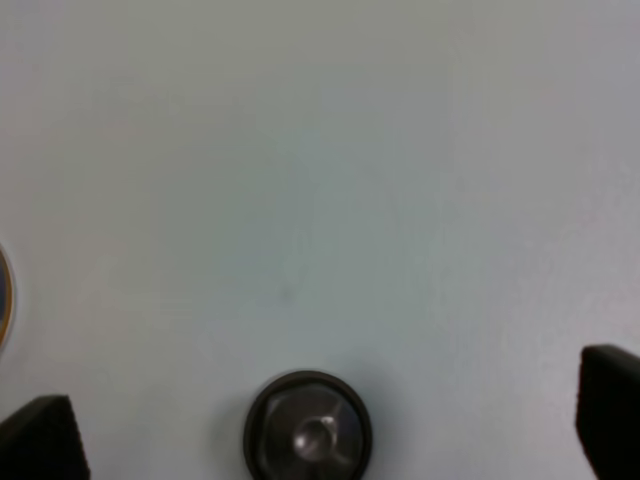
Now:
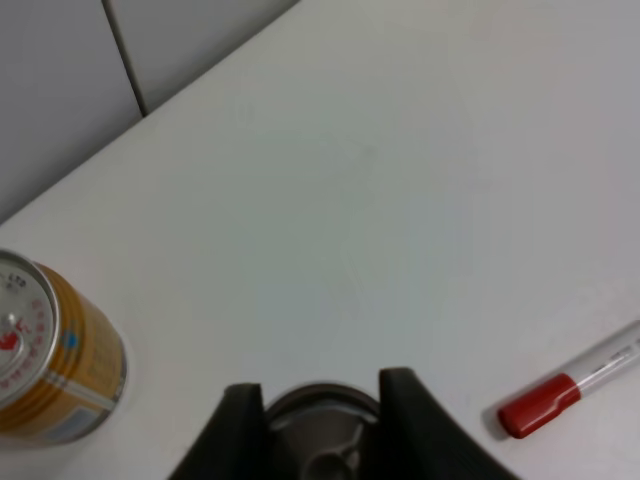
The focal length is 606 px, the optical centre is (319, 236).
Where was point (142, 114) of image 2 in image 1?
out of view
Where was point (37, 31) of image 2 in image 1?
out of view
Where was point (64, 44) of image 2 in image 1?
out of view
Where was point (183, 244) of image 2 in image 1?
[115, 101]
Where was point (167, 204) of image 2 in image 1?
[90, 36]
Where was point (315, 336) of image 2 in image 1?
[331, 255]
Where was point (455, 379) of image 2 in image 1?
[564, 330]
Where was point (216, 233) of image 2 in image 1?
[170, 85]
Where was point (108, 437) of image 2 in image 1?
out of view
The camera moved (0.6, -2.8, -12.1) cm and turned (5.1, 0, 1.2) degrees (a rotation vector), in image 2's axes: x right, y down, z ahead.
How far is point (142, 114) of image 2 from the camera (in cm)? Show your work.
Same point in image 1: out of view, so can't triangulate
Estimated depth ~ 36.1 cm
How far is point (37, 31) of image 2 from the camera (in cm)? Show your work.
Same point in image 1: out of view, so can't triangulate
Estimated depth ~ 27.7 cm
